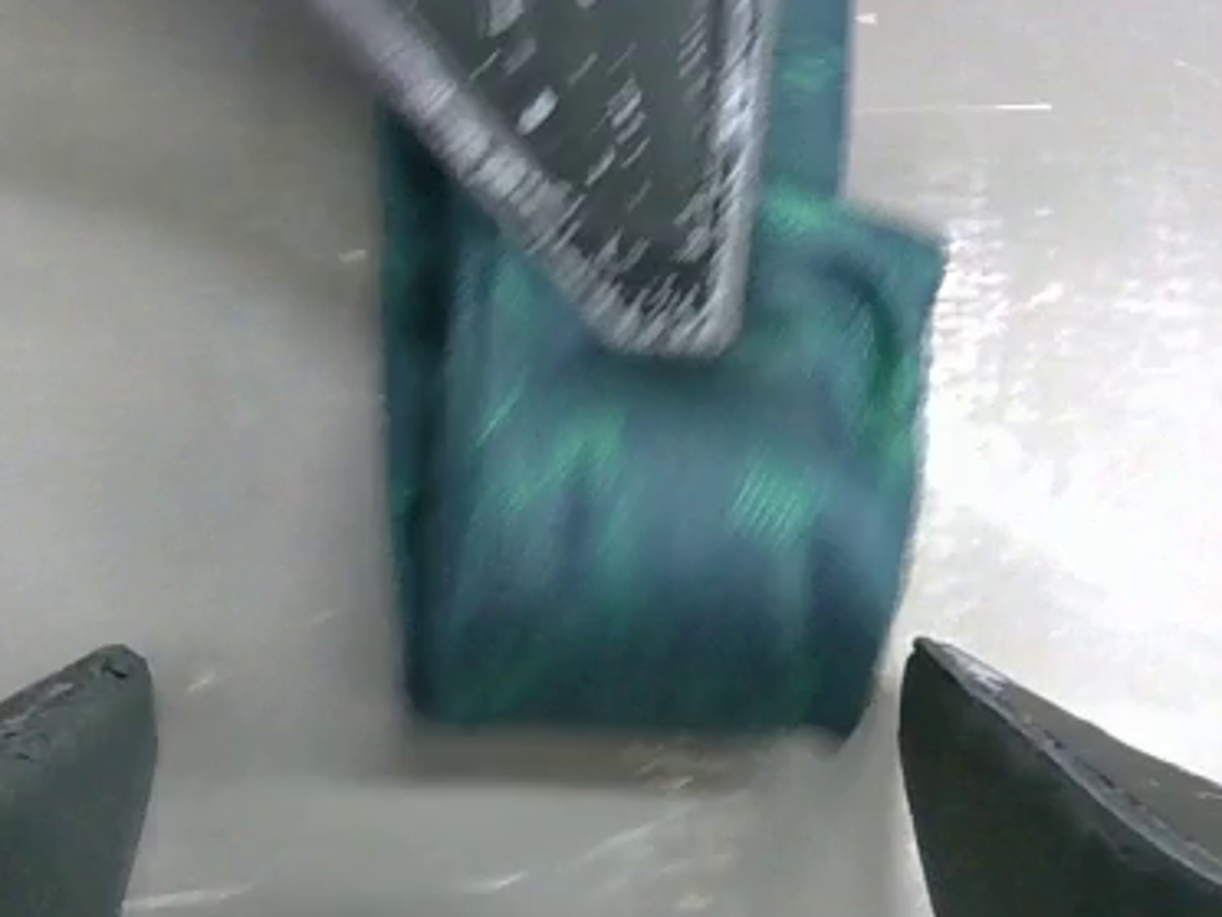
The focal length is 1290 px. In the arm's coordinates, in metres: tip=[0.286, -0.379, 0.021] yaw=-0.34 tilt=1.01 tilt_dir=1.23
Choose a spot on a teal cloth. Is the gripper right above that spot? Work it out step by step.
Teal cloth: pixel (638, 543)
Spot straight below the gripper: (521, 679)
Offset right in the image: about 0.011 m
Offset up in the image: about 0.013 m
Image right, in the arm's axes = (cos(yaw), sin(yaw)) = (cos(-0.34), sin(-0.34)) = (0.943, -0.333)
Image up, in the arm's axes = (-sin(yaw), cos(yaw)) = (0.333, 0.943)
Move = offset right * image right + offset up * image up = 0.011 * (0.943, -0.333) + 0.013 * (0.333, 0.943) = (0.015, 0.009) m
New position = tip + move = (0.286, -0.379) + (0.015, 0.009) = (0.301, -0.370) m
Distance to move = sqrt(0.015^2 + 0.009^2) = 0.017 m
Lined up (within 0.02 m)? 0.017 < 0.02, so yes
